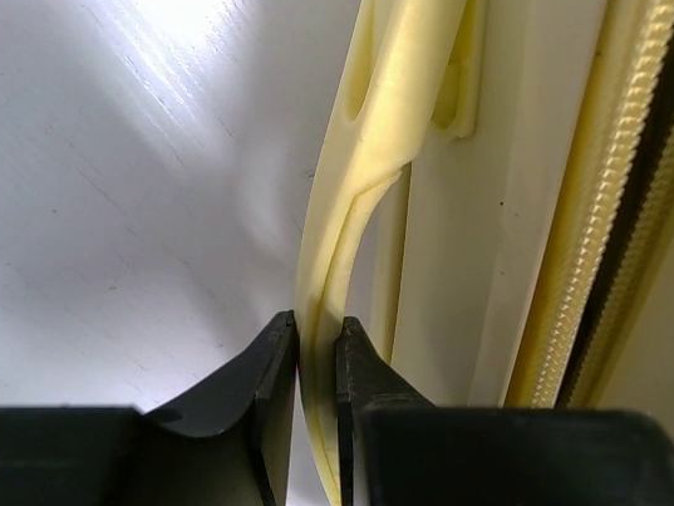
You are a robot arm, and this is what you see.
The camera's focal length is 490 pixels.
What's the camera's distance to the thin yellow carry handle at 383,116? 108 millimetres
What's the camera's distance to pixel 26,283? 171 millimetres
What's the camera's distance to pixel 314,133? 176 millimetres
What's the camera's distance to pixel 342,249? 119 millimetres
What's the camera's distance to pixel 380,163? 111 millimetres
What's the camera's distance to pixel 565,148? 86 millimetres
